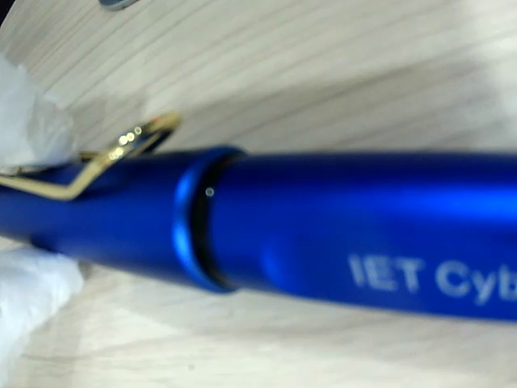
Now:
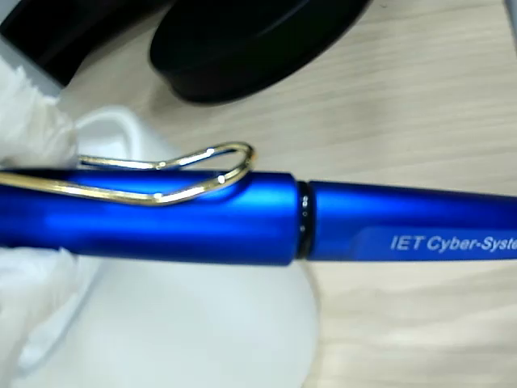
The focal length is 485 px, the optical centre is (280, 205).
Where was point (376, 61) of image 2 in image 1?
out of view
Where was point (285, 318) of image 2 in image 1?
out of view
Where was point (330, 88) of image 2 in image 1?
out of view
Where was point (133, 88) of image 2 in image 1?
out of view
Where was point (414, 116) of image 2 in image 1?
out of view
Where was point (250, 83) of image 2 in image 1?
out of view
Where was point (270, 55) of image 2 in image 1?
out of view
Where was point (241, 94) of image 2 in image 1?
out of view
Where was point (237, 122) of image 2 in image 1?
out of view
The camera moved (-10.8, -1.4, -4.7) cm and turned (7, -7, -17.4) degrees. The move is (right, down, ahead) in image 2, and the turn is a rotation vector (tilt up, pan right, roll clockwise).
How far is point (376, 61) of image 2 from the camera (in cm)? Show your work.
In image 1: out of view, so can't triangulate
Depth ≈ 19.8 cm
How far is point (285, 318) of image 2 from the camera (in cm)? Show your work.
In image 1: out of view, so can't triangulate
Depth ≈ 12.5 cm
